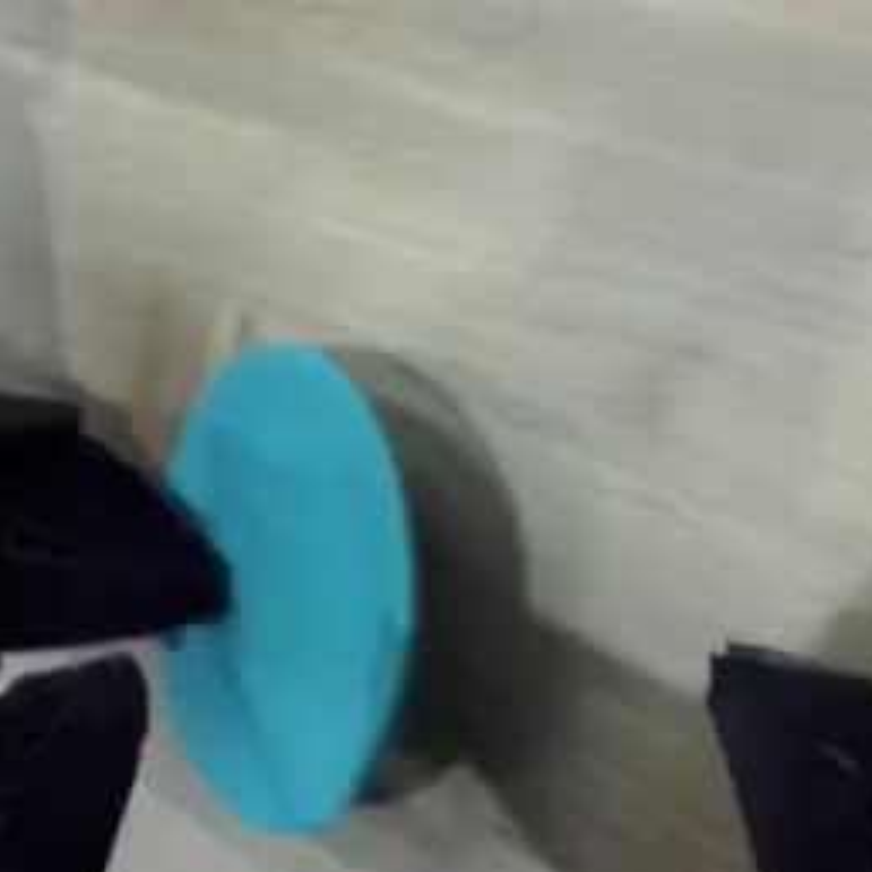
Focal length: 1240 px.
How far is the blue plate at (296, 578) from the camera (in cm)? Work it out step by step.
Actual size ≈ 11.2 cm
Edges: (277, 833), (302, 348)
Size in the image = √((302 - 277)² + (833 - 348)²) = 486 px
Depth = focal length × actual size / size in the image = 1240 × 11.2 / 486 = 28.6 cm
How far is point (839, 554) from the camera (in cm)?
24.2
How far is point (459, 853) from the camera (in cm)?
29.6
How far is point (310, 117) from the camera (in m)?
0.307
